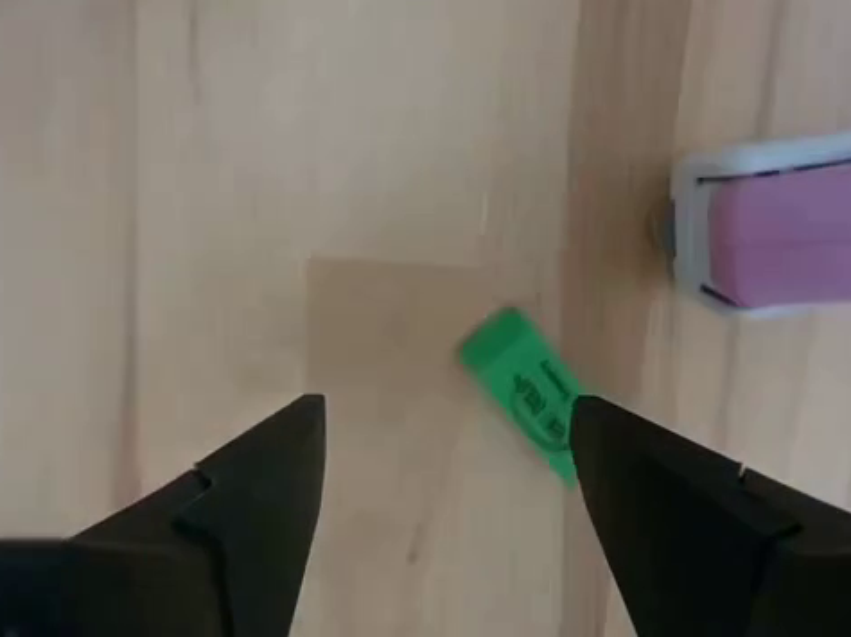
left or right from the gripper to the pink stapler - right
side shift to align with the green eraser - right by 2 centimeters
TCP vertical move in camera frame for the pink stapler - up
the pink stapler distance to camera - 11 centimeters
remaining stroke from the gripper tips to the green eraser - 4 centimeters
